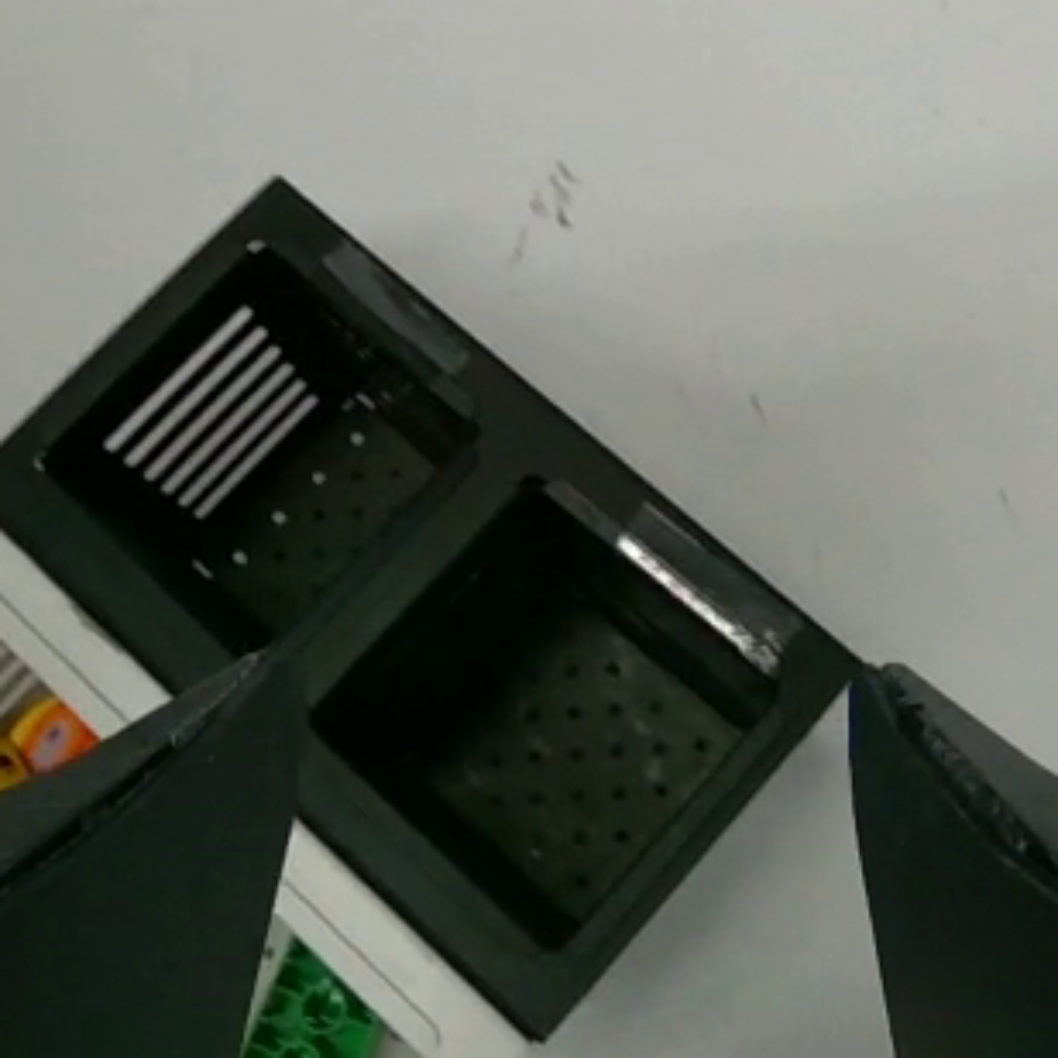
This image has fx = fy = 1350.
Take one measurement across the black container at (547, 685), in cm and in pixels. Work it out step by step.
Physical span ≈ 18.4 cm
Opposite edges: (107, 345), (699, 853)
Span in the image = √((699 − 107)² + (853 − 345)²) = 780 px
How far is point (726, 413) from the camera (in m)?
0.449
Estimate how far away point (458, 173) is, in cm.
47.7
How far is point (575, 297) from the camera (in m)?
0.463
